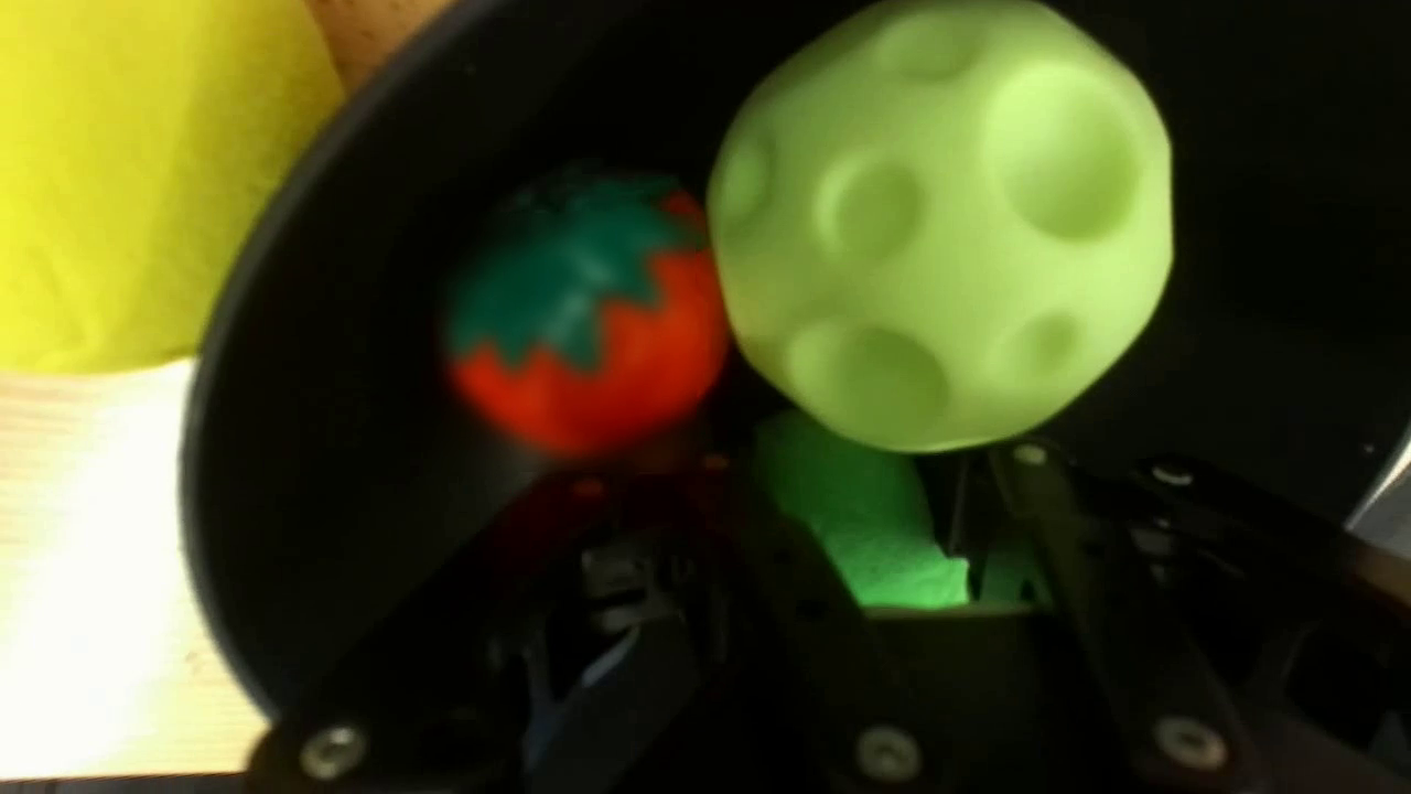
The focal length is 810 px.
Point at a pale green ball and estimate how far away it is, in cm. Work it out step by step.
Location: (943, 222)
Edges: (709, 231), (1173, 220)
Span in pixels = sqrt((1173 - 709)^2 + (231 - 220)^2) = 464 px
Actual span ≈ 6.0 cm
Distance from the camera = focal length * actual span / span in pixels = 810 * 6.0 / 464 = 10.5 cm
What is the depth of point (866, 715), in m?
0.07
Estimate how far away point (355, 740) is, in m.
0.08
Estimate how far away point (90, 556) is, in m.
0.17
